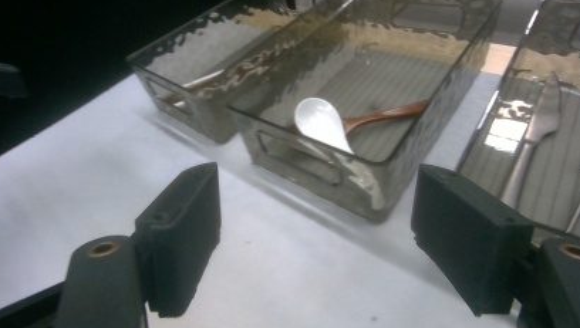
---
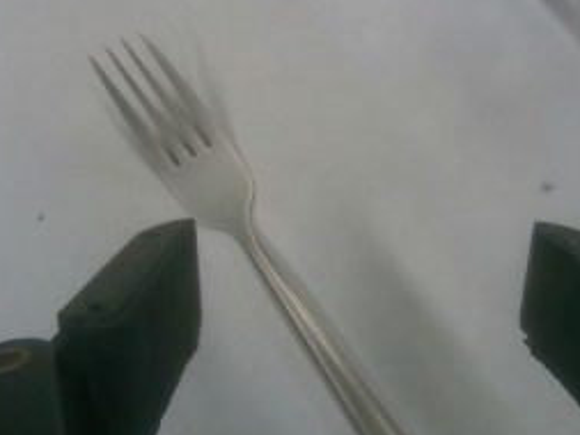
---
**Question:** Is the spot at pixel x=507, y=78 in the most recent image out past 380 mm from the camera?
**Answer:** No.

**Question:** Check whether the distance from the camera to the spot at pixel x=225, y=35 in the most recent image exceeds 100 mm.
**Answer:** Yes.

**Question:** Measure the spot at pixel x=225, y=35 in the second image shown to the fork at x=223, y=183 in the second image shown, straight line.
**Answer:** Looks like 53 mm.

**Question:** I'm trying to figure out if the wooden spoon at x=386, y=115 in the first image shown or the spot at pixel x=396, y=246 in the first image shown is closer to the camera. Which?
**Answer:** Looks like the spot at pixel x=396, y=246 in the first image shown.

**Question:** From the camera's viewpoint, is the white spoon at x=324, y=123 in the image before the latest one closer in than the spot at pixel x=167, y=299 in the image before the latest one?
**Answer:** No.

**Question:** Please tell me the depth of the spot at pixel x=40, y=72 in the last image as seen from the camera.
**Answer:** I'd say 176 mm.

